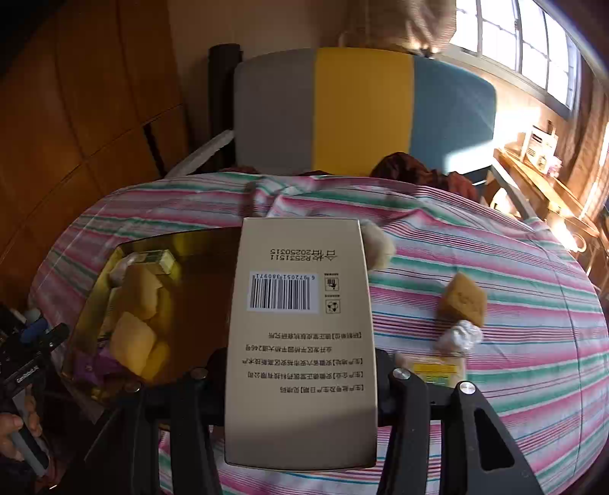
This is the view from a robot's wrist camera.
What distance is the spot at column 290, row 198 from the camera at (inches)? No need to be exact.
17 in.
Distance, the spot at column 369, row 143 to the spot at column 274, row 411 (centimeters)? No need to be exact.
93 cm.
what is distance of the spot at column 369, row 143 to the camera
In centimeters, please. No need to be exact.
79 cm.
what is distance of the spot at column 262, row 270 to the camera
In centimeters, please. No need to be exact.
8 cm.
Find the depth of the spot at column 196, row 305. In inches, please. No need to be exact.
12 in.
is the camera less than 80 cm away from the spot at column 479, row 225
Yes.
